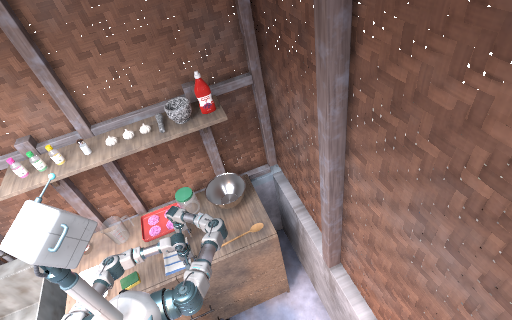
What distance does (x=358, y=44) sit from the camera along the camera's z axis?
78.0 cm

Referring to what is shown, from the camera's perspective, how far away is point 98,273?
4.440 feet

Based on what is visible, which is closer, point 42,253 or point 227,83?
point 42,253

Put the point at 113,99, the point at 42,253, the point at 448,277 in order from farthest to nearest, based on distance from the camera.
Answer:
the point at 113,99
the point at 448,277
the point at 42,253

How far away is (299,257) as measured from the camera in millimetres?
2407

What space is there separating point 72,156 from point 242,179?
3.053ft

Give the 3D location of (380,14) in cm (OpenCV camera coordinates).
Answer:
(27.4, -32.0, 66.4)

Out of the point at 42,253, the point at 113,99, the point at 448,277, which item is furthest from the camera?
the point at 113,99

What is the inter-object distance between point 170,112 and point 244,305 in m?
1.447

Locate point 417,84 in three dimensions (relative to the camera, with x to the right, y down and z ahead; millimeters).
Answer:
(341, -159, 636)

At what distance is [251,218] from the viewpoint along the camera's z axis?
1825 millimetres

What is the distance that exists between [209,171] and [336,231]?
1.011m

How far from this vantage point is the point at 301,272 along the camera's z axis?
2377mm

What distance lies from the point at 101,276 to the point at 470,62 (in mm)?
1494

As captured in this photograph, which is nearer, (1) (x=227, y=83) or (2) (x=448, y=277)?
(2) (x=448, y=277)

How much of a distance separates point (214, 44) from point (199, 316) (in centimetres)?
161.9

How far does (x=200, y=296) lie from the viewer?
3.813 feet

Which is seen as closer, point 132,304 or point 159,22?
point 132,304

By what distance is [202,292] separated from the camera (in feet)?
3.872

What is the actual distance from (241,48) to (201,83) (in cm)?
35.9

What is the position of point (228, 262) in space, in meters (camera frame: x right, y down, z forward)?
(-0.155, 0.578, 1.701)

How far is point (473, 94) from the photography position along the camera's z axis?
0.522 m

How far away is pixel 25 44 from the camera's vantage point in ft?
4.058
